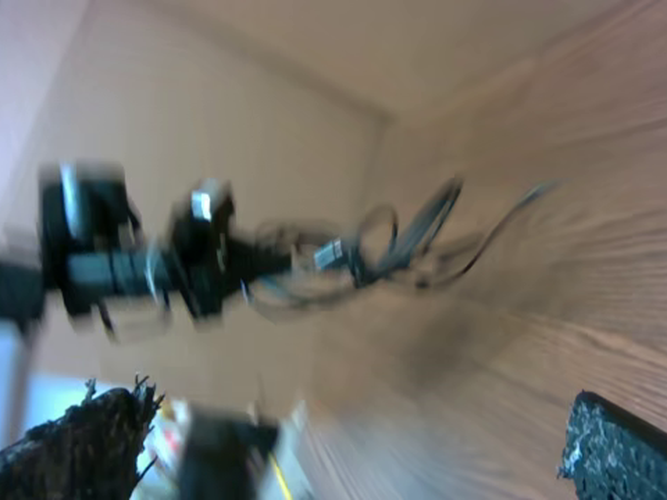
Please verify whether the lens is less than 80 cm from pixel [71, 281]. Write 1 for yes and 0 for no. 1
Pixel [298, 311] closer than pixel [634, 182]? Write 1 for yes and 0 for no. 0
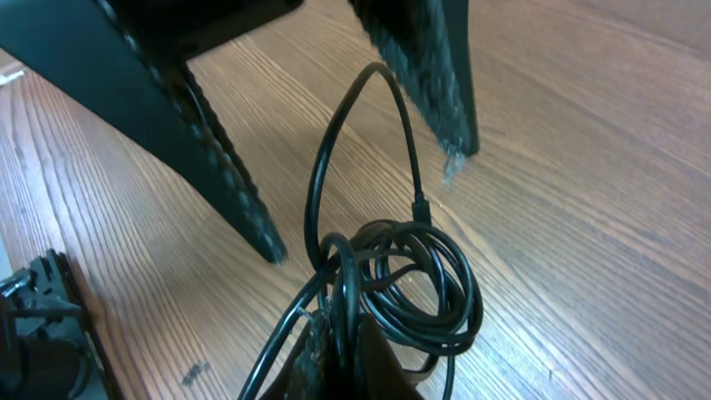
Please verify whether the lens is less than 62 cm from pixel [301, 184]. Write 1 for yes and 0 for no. 1
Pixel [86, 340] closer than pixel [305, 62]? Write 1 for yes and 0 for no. 1
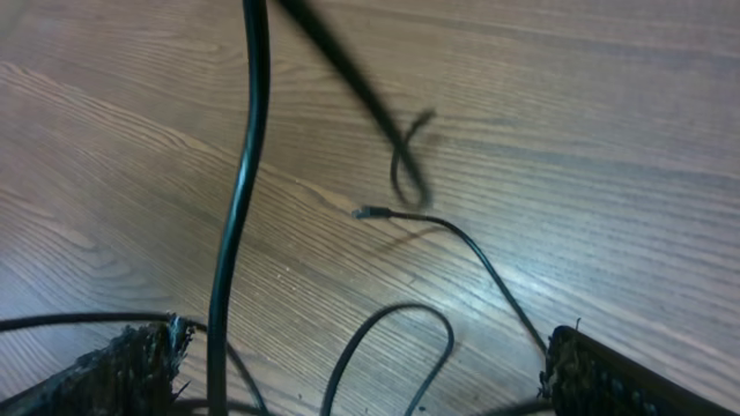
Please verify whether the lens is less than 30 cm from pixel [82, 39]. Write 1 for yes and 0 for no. 0
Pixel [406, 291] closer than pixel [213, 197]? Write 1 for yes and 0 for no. 1
